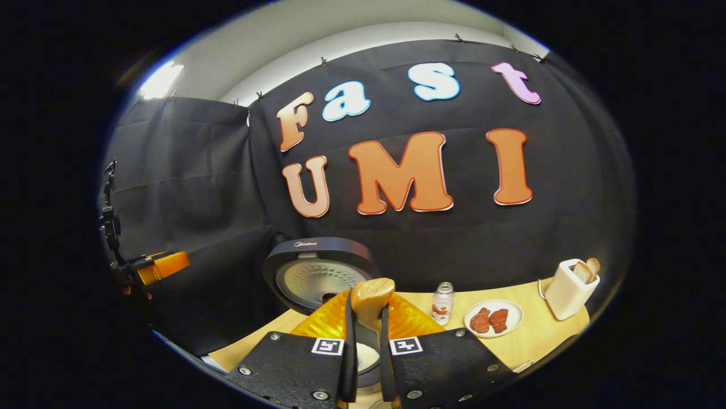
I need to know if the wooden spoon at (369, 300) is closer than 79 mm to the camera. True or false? False.
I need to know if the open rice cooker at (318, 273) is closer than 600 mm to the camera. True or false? True.
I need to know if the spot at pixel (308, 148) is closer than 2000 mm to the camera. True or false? True.
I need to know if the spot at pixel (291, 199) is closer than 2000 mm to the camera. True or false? True.
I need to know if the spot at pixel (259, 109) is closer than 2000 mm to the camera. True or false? True.
